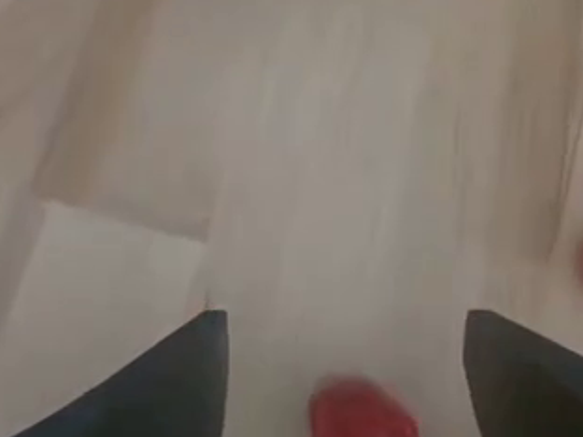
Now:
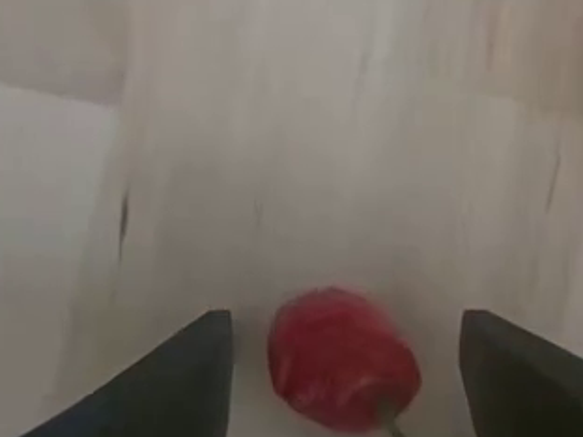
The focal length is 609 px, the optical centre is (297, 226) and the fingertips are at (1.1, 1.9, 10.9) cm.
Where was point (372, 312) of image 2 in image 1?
[384, 394]
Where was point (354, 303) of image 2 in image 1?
[370, 386]
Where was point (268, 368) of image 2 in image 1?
[308, 430]
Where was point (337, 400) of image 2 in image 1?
out of view
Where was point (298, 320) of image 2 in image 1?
[328, 397]
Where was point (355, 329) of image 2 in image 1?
[372, 405]
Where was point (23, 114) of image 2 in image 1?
[138, 245]
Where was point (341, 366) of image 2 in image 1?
[361, 432]
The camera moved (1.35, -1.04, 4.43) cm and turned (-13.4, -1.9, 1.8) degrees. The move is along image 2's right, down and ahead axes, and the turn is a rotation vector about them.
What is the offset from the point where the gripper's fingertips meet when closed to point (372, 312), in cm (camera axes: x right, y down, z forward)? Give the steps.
In image 1: (384, 394)
Lens distortion: small
Corrected for the turn = (384, 394) rotated by (13.4, 1.9, -1.8) degrees = (404, 245)
Shift in y = 245 - 312 = -67 px
Pixels from centre = 245 - 226 = 19 px
Depth = (focal length × move down - pixels from centre × move ahead) / shift = (609 × (-1.04) - 19 × 4.43) / (-67) = (-633.36 - 84.17) / (-67) = -717.53 / (-67) = 10.7 cm
Right of the camera = (x - centre x) × depth / focal length = (372 - 297) × 10.7 / 609 = 1.3 cm
Down from the camera = (y - centre y) × depth / focal length = (312 - 226) × 10.7 / 609 = 1.5 cm
Offset = (right, down, depth) - fingertips = (1.3, 1.5, 10.7) - (1.1, 1.9, 10.9) = (0.2, -0.4, -0.2) cm
Would the fingertips close on that exact spot? yes
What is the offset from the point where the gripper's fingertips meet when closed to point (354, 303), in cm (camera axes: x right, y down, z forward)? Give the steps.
In image 1: (370, 386)
Lens distortion: small
Corrected for the turn = (370, 386) rotated by (13.4, 1.9, -1.8) degrees = (391, 238)
Shift in y = 238 - 303 = -65 px
Pixels from centre = 238 - 226 = 12 px
Depth = (focal length × move down - pixels from centre × move ahead) / shift = (609 × (-1.04) - 12 × 4.43) / (-65) = (-633.36 - 53.16) / (-65) = -686.52 / (-65) = 10.6 cm
Right of the camera = (x - centre x) × depth / focal length = (354 - 297) × 10.6 / 609 = 1.0 cm
Down from the camera = (y - centre y) × depth / focal length = (303 - 226) × 10.6 / 609 = 1.3 cm
Offset = (right, down, depth) - fingertips = (1.0, 1.3, 10.6) - (1.1, 1.9, 10.9) = (-0.1, -0.6, -0.3) cm
Would the fingertips close on that exact spot? yes
